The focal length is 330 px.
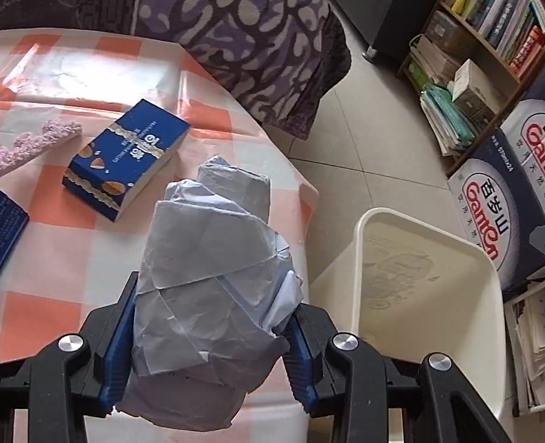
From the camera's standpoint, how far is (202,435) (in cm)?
16.9

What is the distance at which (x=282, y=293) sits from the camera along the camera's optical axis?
10.0cm

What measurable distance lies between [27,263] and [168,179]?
0.13 meters

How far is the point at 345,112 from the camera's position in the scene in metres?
0.86

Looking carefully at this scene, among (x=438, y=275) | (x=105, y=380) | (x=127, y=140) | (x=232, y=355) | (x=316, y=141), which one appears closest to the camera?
(x=105, y=380)

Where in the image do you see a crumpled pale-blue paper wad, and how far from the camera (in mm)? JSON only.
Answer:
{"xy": [215, 274], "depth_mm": 92}

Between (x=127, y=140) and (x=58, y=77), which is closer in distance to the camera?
(x=127, y=140)

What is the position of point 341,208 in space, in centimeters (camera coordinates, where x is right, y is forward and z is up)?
(14.1, 66.4, 2.5)

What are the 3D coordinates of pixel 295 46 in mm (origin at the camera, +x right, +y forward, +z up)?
(40, 403, 235)

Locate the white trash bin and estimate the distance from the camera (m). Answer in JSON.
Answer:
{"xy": [429, 300], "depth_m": 0.420}

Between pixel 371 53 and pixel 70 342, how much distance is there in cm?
129.0

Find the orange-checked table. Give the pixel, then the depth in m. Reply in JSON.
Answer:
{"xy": [45, 316], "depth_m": 0.169}

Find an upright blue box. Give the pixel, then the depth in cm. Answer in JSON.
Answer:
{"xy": [127, 161], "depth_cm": 22.6}

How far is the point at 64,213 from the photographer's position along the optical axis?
208 millimetres

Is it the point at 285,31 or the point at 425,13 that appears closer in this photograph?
the point at 285,31

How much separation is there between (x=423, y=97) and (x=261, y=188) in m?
0.98

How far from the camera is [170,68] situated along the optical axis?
338mm

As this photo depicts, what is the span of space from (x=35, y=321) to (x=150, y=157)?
5.82 inches

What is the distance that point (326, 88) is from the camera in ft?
1.76

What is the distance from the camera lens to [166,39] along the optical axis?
1.231ft

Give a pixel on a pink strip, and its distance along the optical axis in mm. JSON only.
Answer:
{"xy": [13, 161], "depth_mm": 180}

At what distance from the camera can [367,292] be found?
442 millimetres
